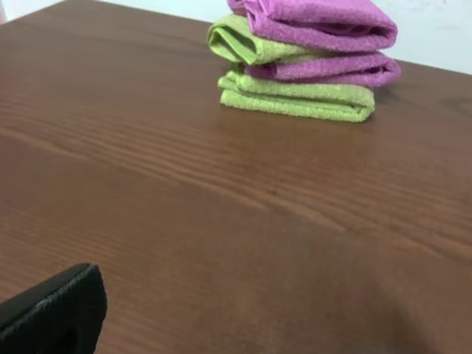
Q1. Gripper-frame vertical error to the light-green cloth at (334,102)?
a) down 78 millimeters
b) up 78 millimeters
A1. a)

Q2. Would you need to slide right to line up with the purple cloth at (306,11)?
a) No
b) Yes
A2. b)

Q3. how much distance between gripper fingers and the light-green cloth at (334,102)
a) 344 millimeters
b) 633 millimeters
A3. a)

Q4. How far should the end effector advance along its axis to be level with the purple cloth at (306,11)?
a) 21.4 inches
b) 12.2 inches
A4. b)

